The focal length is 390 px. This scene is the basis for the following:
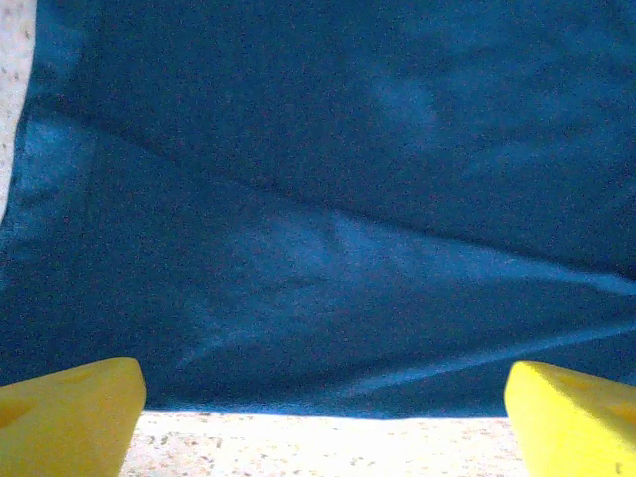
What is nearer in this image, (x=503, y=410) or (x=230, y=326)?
(x=230, y=326)

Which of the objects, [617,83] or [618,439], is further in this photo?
[617,83]

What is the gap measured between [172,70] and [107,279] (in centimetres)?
10.5

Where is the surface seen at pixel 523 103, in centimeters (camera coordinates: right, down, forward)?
(13.1, -8.5, 24.4)

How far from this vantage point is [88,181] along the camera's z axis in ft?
0.575

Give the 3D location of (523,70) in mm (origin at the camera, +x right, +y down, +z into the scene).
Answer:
(131, -108, 245)

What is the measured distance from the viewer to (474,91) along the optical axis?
0.235 m

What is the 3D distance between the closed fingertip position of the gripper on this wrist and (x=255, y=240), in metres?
0.111

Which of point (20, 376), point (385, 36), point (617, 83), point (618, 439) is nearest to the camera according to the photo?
point (618, 439)

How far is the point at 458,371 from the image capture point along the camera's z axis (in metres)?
0.227

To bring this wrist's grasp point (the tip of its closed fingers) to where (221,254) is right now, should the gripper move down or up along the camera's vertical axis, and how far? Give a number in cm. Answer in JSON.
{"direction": "up", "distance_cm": 2.6}

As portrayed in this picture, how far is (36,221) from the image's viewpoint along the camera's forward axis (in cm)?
17.0

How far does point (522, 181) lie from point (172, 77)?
21.2cm

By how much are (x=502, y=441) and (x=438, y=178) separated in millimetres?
168

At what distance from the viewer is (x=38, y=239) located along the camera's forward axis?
6.69 inches

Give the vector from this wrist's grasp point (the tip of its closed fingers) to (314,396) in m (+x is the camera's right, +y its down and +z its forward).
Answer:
(-0.003, 0.049, 0.110)

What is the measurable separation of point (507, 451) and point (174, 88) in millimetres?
284

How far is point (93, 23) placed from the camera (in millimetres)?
179

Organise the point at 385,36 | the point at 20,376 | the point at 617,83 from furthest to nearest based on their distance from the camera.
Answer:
the point at 617,83 → the point at 385,36 → the point at 20,376

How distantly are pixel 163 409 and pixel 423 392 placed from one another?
14.0cm

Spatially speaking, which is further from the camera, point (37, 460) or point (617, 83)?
point (617, 83)

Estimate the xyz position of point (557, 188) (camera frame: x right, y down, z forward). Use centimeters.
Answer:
(15.6, -3.2, 25.0)

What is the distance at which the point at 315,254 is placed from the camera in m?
0.202

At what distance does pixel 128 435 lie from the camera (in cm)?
8.8

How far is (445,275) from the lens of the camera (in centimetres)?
22.3

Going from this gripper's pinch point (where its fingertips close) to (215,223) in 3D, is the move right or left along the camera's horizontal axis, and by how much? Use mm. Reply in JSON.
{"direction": "left", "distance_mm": 52}

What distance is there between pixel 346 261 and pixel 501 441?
15.4 cm
